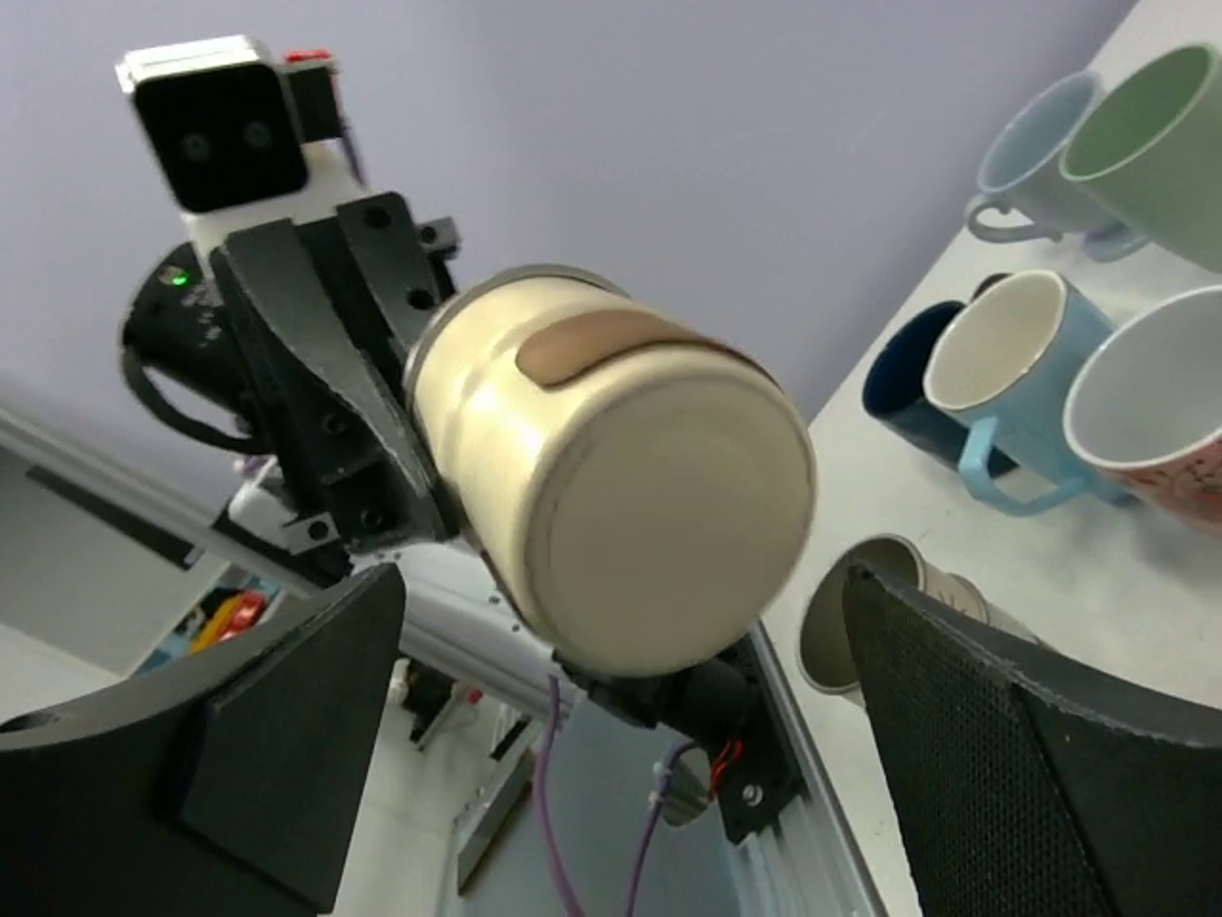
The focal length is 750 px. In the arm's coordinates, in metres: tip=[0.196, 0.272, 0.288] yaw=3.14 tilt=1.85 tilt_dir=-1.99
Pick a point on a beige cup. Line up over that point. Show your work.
Beige cup: pixel (625, 463)
Going straight down, the gripper lands at: (619, 560)
Offset right in the image ≈ 0.021 m
Offset up in the image ≈ -0.012 m, ignoring height (the point only appears above the landing spot because of the viewpoint)
Image right, in the arm's axes = (cos(yaw), sin(yaw)) = (cos(3.14), sin(3.14)) = (-1.000, 0.002)
Image up, in the arm's axes = (-sin(yaw), cos(yaw)) = (-0.002, -1.000)
Move = offset right * image right + offset up * image up = 0.021 * (-1.000, 0.002) + (-0.012) * (-0.002, -1.000) = (-0.021, 0.012) m
New position = tip + move = (0.196, 0.272) + (-0.021, 0.012) = (0.175, 0.284) m
Distance to move = sqrt((-0.021)^2 + 0.012^2) = 0.024 m
Lined up before moving (within 0.02 m)? 0.024 >= 0.02, so no
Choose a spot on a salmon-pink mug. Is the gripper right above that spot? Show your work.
Salmon-pink mug: pixel (1142, 405)
Going straight down, the gripper lands at: (619, 560)
Offset right in the image ≈ 0.112 m
Offset up in the image ≈ 0.169 m
Image right, in the arm's axes = (cos(yaw), sin(yaw)) = (cos(3.14), sin(3.14)) = (-1.000, 0.002)
Image up, in the arm's axes = (-sin(yaw), cos(yaw)) = (-0.002, -1.000)
Move = offset right * image right + offset up * image up = 0.112 * (-1.000, 0.002) + 0.169 * (-0.002, -1.000) = (-0.112, -0.169) m
New position = tip + move = (0.196, 0.272) + (-0.112, -0.169) = (0.084, 0.103) m
Distance to move = sqrt((-0.112)^2 + (-0.169)^2) = 0.203 m
Lined up (within 0.02 m)? 0.203 >= 0.02, so no
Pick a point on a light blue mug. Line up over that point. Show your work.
Light blue mug: pixel (986, 363)
Going straight down, the gripper lands at: (619, 560)
Offset right in the image ≈ 0.093 m
Offset up in the image ≈ 0.254 m
Image right, in the arm's axes = (cos(yaw), sin(yaw)) = (cos(3.14), sin(3.14)) = (-1.000, 0.002)
Image up, in the arm's axes = (-sin(yaw), cos(yaw)) = (-0.002, -1.000)
Move = offset right * image right + offset up * image up = 0.093 * (-1.000, 0.002) + 0.254 * (-0.002, -1.000) = (-0.094, -0.254) m
New position = tip + move = (0.196, 0.272) + (-0.094, -0.254) = (0.102, 0.018) m
Distance to move = sqrt((-0.094)^2 + (-0.254)^2) = 0.271 m
Lined up before moving (within 0.02 m)? 0.271 >= 0.02, so no
